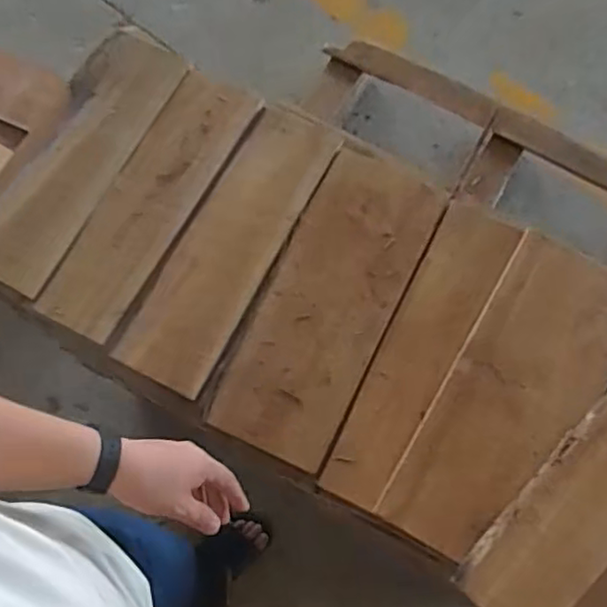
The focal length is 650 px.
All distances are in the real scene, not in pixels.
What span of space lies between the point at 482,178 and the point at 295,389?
0.872 meters

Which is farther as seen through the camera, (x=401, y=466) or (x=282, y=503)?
(x=282, y=503)

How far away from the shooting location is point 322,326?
100.5cm

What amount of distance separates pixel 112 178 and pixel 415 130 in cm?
91.8

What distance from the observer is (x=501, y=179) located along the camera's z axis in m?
1.608

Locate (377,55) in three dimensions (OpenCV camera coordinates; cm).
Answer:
(16.7, -59.1, 167.8)

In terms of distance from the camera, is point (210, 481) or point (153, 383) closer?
point (210, 481)

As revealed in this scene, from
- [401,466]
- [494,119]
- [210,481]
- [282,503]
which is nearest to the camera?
[210,481]

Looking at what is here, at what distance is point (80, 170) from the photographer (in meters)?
1.101

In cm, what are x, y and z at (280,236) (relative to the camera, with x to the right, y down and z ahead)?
(-4.2, -10.2, 104.6)

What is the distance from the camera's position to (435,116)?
1716 mm

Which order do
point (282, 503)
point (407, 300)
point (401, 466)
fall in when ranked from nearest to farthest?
point (401, 466) → point (407, 300) → point (282, 503)

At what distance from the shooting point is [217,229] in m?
1.057

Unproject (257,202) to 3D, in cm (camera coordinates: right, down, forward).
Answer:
(-7.9, -16.0, 107.5)

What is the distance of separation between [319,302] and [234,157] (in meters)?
0.291

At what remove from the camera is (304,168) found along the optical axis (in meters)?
1.100

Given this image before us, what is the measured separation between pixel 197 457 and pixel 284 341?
43.9 centimetres

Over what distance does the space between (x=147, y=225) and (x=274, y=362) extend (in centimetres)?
31.6

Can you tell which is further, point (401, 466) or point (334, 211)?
point (334, 211)

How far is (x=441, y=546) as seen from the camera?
0.886 metres

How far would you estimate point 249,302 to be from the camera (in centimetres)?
101.1

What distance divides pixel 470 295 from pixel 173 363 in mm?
464

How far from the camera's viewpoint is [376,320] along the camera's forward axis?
1012 mm
